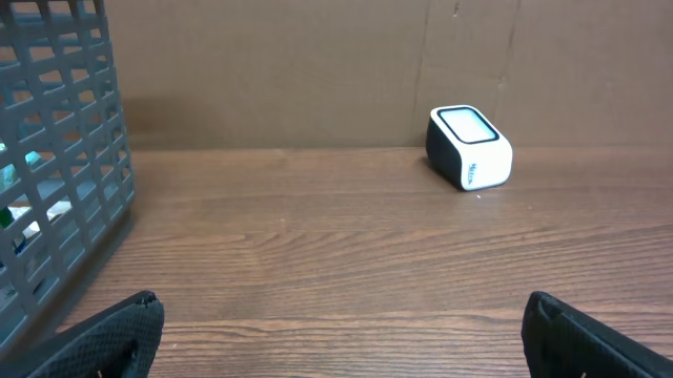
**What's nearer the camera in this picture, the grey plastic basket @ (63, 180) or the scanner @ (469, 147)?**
grey plastic basket

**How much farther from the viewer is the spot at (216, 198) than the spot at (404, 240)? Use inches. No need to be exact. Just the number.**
3

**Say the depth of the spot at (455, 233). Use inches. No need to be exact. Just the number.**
16

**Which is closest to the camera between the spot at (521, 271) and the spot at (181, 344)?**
spot at (181, 344)

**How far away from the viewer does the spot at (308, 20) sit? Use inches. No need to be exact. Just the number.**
21

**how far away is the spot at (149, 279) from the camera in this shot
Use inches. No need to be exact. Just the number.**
13

